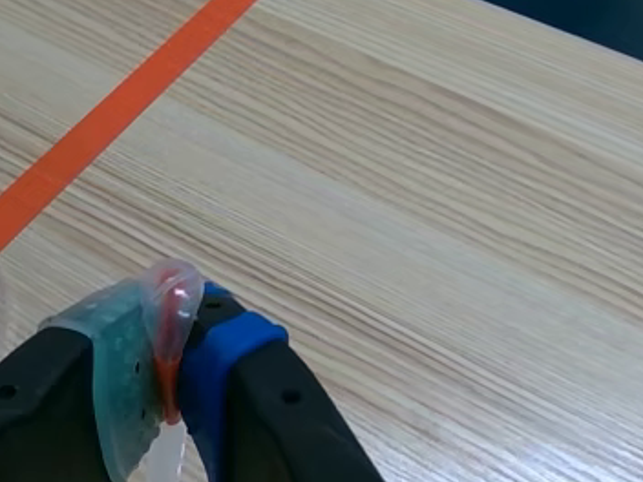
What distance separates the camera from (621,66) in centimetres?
37.1

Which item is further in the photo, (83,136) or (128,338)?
(83,136)

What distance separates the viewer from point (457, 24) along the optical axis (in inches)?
14.90

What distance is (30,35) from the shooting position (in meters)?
0.345

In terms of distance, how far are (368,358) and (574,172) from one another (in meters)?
0.134

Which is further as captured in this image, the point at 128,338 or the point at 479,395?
the point at 479,395

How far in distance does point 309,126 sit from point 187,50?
0.249 feet

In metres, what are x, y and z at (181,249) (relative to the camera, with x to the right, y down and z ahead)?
(-0.056, 0.003, 0.282)

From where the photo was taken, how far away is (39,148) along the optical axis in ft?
0.997

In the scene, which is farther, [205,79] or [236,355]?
[205,79]

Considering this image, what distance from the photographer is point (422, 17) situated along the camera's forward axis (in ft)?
1.246

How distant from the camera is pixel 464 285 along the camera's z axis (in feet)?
0.942

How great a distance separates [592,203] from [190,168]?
0.171 m

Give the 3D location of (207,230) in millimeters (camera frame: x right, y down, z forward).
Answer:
(-47, -4, 289)

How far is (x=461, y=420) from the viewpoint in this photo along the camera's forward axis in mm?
254

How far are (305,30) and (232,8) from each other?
0.040 m

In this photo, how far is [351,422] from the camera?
0.814 ft
